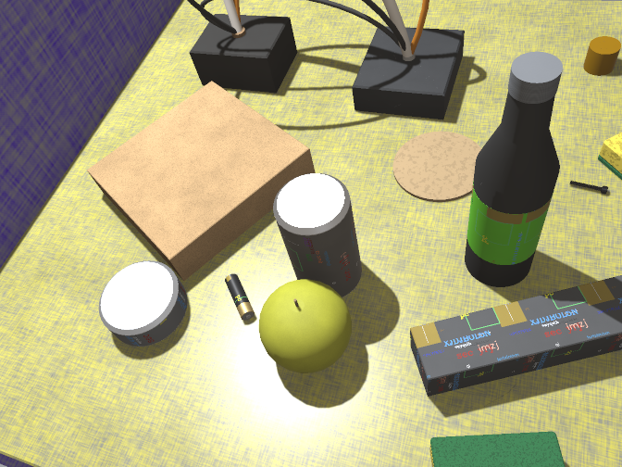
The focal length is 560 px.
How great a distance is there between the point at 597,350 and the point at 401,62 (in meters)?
0.38

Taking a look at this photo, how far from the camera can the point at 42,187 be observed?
687mm

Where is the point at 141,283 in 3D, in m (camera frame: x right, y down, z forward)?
(-0.172, 0.050, 0.556)

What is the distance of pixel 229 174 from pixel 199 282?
12.2 centimetres

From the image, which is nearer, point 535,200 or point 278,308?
point 535,200

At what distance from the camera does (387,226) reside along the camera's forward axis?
590mm

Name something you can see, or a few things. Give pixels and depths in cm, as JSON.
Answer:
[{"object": "can", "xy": [319, 231], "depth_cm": 45.3}, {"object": "box", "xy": [533, 334], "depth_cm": 45.8}, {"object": "coaster", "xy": [437, 166], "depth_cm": 61.9}]

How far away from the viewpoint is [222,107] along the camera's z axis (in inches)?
26.56

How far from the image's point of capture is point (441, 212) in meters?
0.59

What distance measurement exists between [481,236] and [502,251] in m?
0.02

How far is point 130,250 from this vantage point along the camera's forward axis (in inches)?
24.71

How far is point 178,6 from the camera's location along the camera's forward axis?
2.963 feet

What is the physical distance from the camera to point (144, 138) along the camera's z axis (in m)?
0.67

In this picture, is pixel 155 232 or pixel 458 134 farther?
pixel 458 134

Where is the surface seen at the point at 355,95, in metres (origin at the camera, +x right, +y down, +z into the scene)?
(0.054, -0.165, 0.673)

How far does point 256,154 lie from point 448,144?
0.707ft

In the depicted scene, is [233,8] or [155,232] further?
[233,8]

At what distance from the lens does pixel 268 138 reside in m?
0.63
